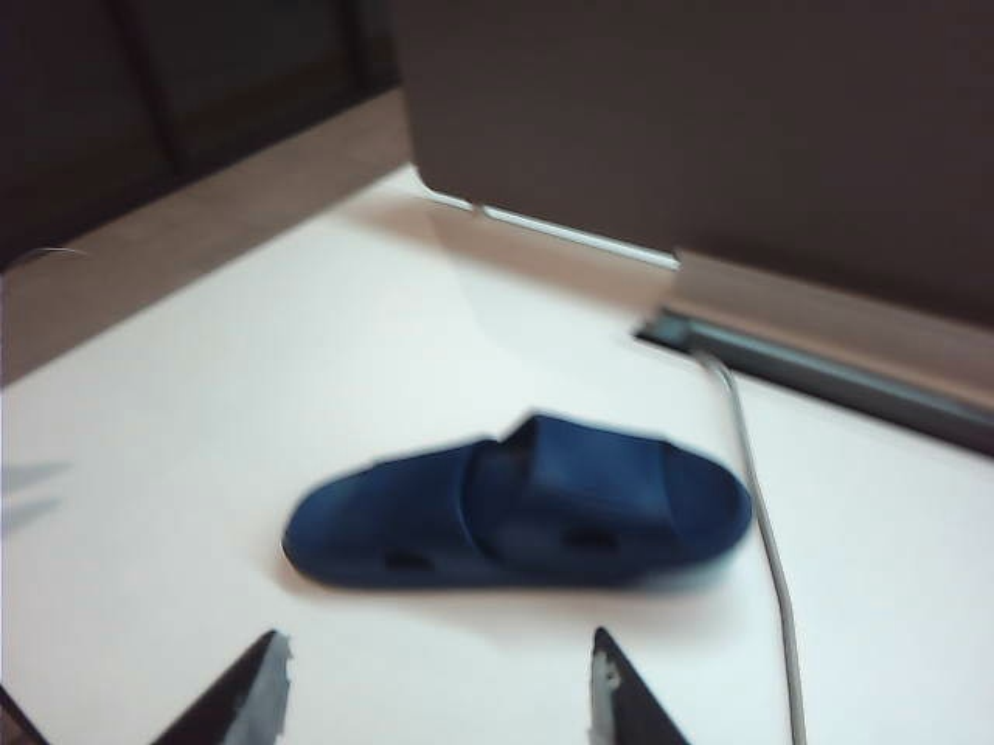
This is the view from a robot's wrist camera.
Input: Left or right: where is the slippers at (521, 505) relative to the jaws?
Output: right
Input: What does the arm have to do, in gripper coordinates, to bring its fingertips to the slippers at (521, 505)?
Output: right by 0.013 m, down by 0.223 m, forward by 0.273 m
